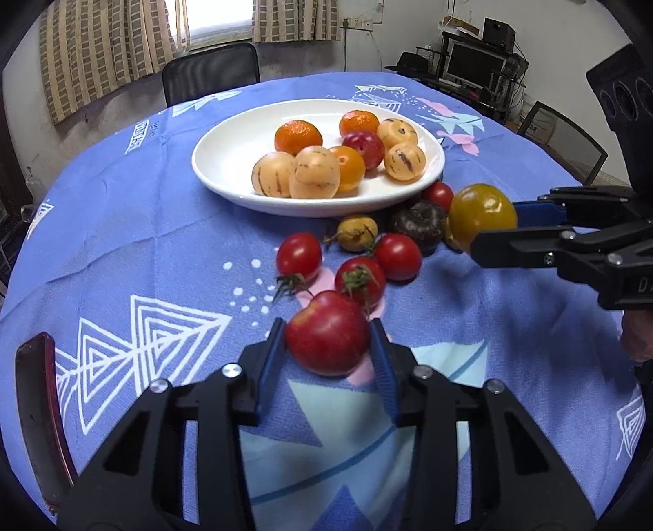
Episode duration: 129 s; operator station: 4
Does the camera see the white plate at column 229, row 163 at a greater distance than the big red tomato at column 326, row 332? -> yes
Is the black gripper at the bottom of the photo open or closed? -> The gripper is open.
Estimate how far from the lens the yellow-green tomato at column 482, row 216 is. A rough figure will do. -> 103 mm
What's the z-distance of the yellow fruit at column 356, row 232 from the camera? A rough figure will do. -> 156 mm
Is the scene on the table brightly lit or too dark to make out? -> The table is brightly lit and easy to make out.
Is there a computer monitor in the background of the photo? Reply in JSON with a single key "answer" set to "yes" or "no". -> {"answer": "yes"}
distance from camera to the spot at column 294, row 438? A rough figure will do. -> 97 mm
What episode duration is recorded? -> 129 s
